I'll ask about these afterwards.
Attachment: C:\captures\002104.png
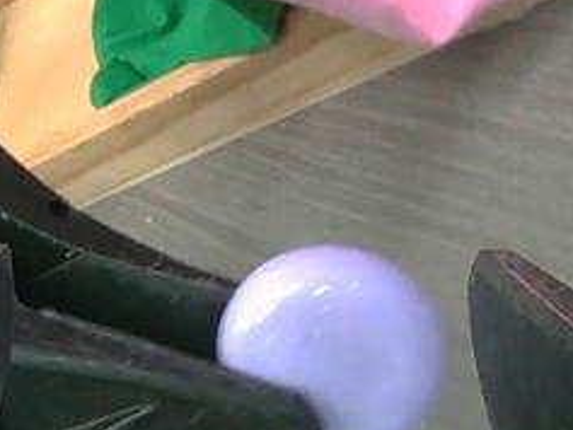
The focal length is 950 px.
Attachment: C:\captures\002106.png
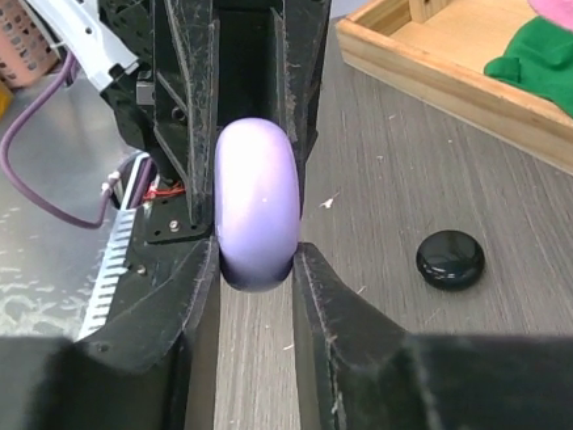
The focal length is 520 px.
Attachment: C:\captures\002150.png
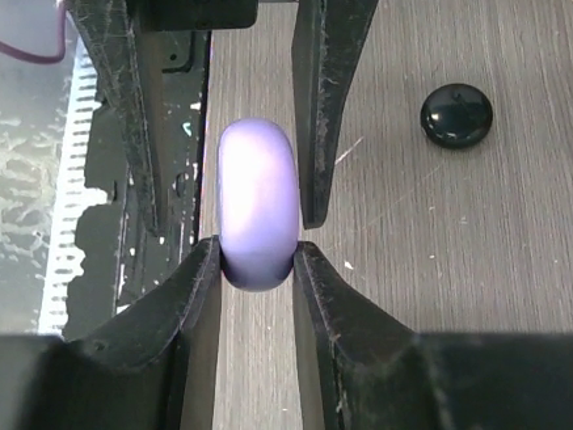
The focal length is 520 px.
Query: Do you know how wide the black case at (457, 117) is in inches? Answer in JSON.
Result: {"result_in": 1.9}
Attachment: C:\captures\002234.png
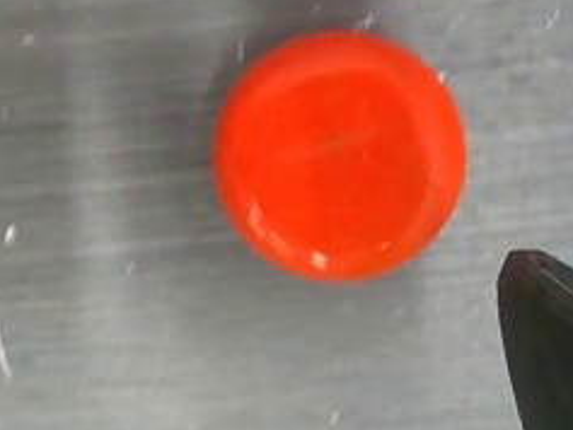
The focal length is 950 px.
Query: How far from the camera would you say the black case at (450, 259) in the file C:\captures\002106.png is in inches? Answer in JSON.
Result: {"result_in": 14.8}
